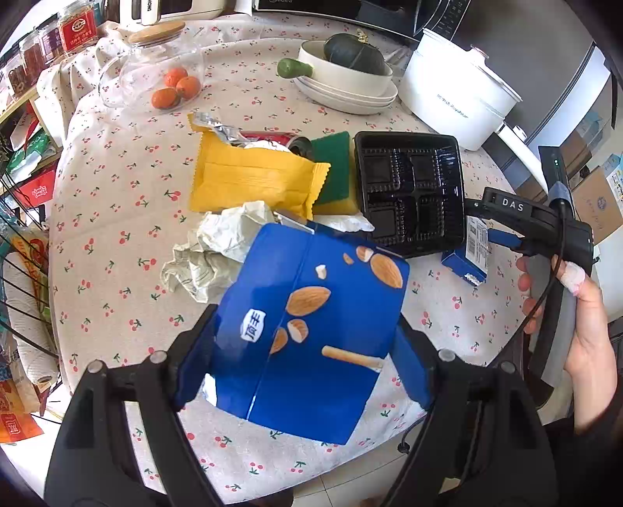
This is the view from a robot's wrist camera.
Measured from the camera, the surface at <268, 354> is 4 in away.
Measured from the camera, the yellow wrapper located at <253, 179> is 6 in away.
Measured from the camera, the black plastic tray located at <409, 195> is 8 in away.
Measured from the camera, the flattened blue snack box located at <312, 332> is 4 in away.
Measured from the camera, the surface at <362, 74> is 10 in away.
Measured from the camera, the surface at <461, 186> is 8 in away.
